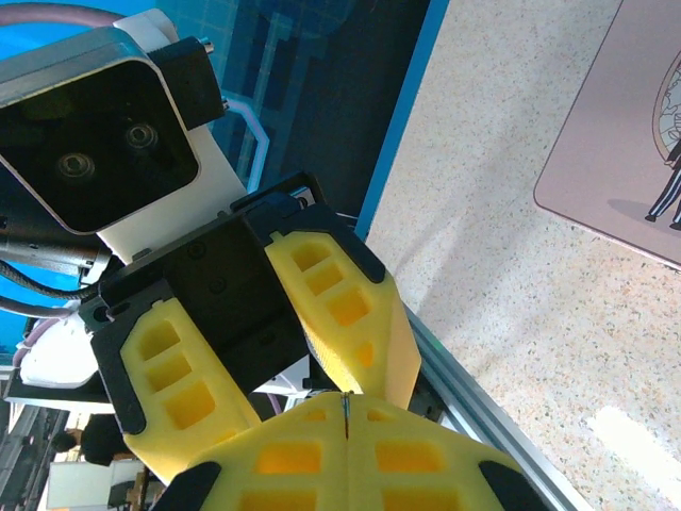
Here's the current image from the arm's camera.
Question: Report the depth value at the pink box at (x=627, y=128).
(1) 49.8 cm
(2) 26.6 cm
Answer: (2) 26.6 cm

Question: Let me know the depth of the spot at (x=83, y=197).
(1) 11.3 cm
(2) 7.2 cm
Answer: (1) 11.3 cm

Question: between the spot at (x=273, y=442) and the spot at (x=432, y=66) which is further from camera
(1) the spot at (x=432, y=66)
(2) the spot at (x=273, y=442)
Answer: (1) the spot at (x=432, y=66)

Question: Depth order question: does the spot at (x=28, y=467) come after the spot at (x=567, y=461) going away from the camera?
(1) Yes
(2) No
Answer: (1) Yes

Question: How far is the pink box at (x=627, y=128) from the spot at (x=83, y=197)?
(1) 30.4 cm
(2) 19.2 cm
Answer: (1) 30.4 cm

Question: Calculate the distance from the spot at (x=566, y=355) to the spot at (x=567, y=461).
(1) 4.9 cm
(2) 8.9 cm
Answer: (2) 8.9 cm

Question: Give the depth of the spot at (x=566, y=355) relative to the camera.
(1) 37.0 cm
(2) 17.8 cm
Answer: (1) 37.0 cm

